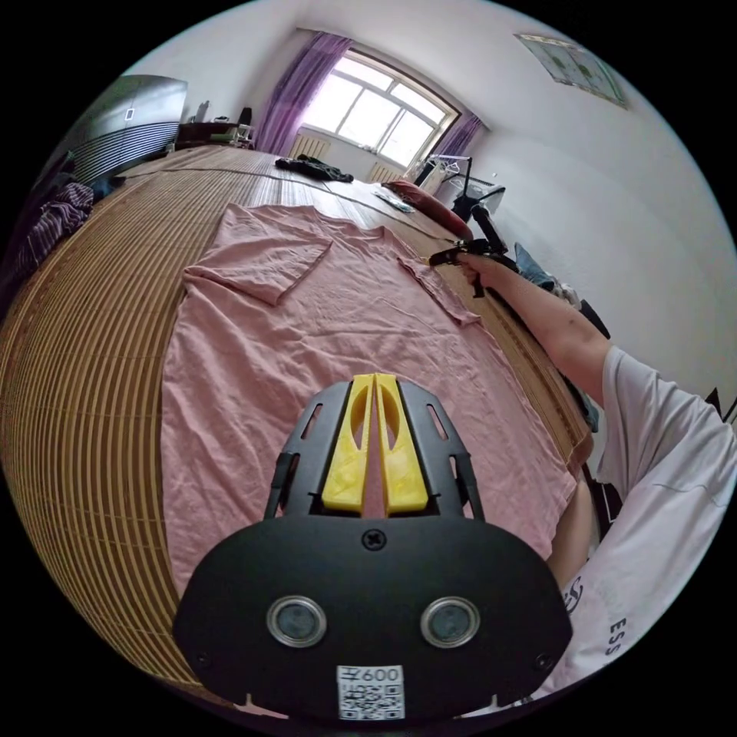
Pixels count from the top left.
[request] The point at (x=233, y=299) — depth? Give it in m. Answer in JSON.
[reply] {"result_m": 0.44}
[request] The point at (x=473, y=434) — depth? Give it in m. Answer in JSON.
[reply] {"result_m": 0.61}
[request] The point at (x=434, y=223) — depth? Give it in m. Answer in JSON.
[reply] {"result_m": 2.26}
[request] The point at (x=262, y=470) — depth? Give it in m. Answer in JSON.
[reply] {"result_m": 0.31}
[request] The point at (x=369, y=349) — depth? Give it in m. Answer in JSON.
[reply] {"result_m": 0.58}
[request] The point at (x=307, y=193) — depth? Give it in m. Answer in JSON.
[reply] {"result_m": 1.10}
[request] Quick one: depth of the point at (x=377, y=294)? Give it in m. Answer in JSON.
[reply] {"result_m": 0.76}
